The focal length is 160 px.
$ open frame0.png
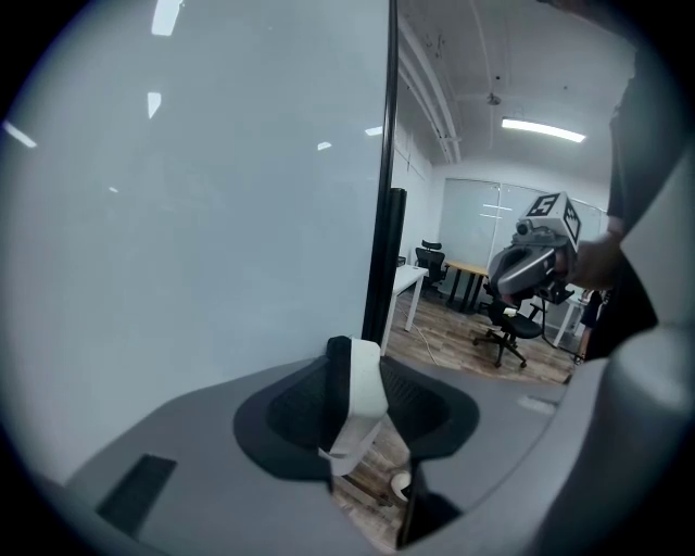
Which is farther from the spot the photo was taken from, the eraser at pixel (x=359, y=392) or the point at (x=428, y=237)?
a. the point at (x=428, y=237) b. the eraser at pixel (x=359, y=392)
a. the point at (x=428, y=237)
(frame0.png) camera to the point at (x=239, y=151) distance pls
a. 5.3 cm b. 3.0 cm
a. 5.3 cm
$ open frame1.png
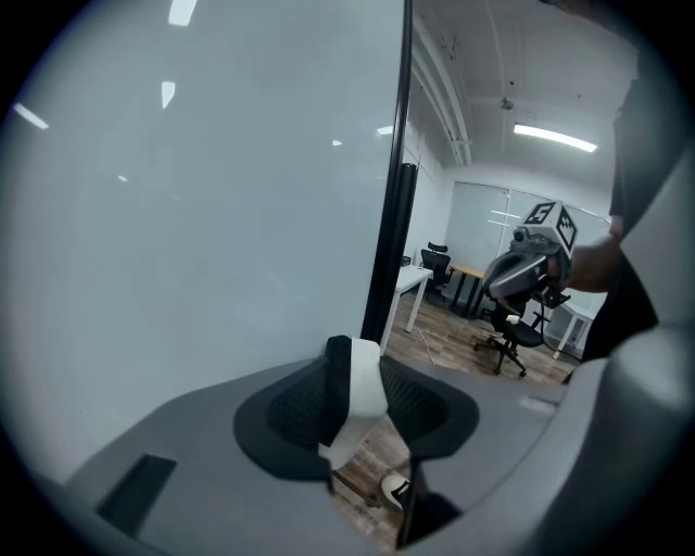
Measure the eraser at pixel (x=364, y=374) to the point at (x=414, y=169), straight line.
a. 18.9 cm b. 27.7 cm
a. 18.9 cm
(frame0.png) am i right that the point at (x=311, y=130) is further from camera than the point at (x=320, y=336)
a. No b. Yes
a. No
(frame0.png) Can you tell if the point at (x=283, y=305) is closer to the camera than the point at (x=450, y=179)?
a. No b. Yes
b. Yes
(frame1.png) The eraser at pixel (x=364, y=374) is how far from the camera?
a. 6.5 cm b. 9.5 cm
b. 9.5 cm
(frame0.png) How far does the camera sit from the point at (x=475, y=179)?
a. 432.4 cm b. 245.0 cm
b. 245.0 cm
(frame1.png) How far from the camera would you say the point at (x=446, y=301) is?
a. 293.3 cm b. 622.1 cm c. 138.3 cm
a. 293.3 cm
